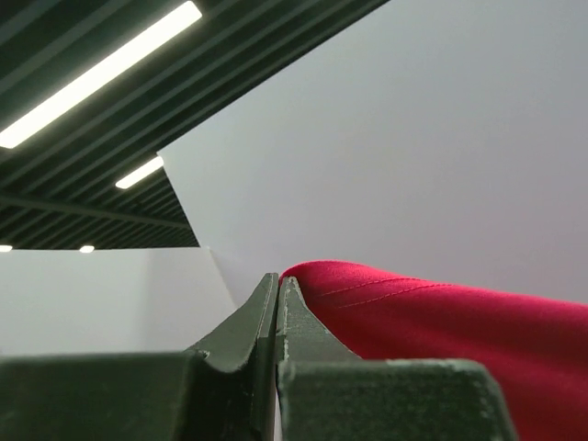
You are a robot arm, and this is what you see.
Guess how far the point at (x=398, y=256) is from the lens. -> 62.2 cm.
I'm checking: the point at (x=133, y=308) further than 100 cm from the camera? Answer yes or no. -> No.
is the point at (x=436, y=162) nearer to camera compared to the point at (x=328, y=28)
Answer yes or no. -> Yes.
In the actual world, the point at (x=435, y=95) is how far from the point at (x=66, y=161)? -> 302.8 cm.
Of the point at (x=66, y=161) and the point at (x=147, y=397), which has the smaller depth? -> The point at (x=147, y=397).
